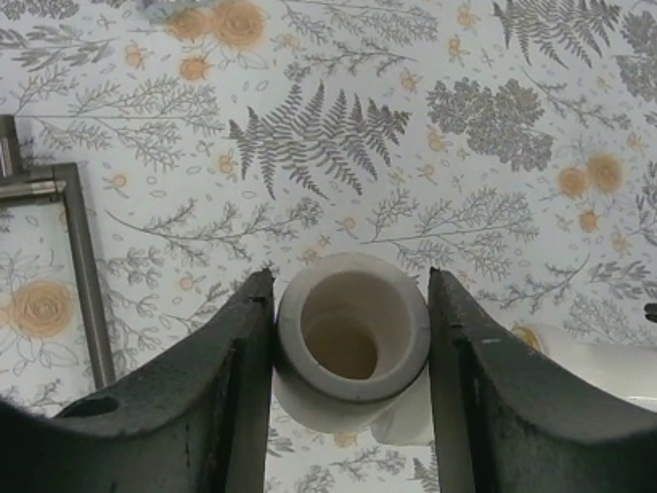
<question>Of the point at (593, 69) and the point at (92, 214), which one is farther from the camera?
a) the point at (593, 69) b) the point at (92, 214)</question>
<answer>a</answer>
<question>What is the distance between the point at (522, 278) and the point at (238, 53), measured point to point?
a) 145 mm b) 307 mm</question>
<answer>b</answer>
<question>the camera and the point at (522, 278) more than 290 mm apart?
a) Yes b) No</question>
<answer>a</answer>
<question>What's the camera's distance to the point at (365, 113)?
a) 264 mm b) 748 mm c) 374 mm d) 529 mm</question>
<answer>d</answer>
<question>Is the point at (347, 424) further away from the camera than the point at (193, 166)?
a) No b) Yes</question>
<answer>a</answer>
